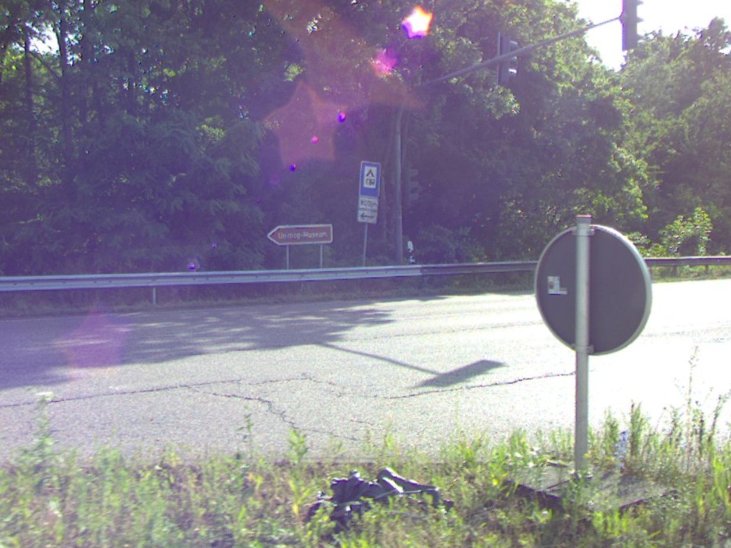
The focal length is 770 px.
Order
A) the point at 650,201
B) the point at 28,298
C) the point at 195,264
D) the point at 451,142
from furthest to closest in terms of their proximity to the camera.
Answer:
the point at 650,201, the point at 451,142, the point at 195,264, the point at 28,298

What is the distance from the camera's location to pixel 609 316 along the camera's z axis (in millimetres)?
3896

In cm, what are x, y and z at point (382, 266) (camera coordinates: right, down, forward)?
(37, -21, 2065)

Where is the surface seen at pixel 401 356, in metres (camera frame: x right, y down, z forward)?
(0.36, 0.88, 8.84)

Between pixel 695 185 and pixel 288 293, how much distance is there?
31.4 meters

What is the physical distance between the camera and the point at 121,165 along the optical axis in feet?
59.7

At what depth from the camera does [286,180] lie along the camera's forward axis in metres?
22.3

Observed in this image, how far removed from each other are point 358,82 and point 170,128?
613 centimetres

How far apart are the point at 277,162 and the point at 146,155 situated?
16.7 ft

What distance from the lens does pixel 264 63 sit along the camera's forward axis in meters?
20.4

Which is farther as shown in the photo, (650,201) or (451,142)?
(650,201)

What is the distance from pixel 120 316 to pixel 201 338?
3125 millimetres

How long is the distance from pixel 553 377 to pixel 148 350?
4438 mm

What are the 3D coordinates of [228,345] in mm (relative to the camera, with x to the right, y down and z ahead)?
(-1716, 864, 9516)

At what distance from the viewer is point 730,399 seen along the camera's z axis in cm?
717

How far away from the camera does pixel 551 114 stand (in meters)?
34.0

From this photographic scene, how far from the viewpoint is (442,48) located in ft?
77.7

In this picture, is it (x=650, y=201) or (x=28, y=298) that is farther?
(x=650, y=201)

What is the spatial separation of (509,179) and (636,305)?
25.0 m

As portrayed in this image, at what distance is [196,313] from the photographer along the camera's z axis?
13451mm

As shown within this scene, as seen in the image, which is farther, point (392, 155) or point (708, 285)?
point (392, 155)

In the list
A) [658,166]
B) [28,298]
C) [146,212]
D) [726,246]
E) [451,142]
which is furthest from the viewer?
[658,166]

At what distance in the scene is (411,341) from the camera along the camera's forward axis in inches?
401
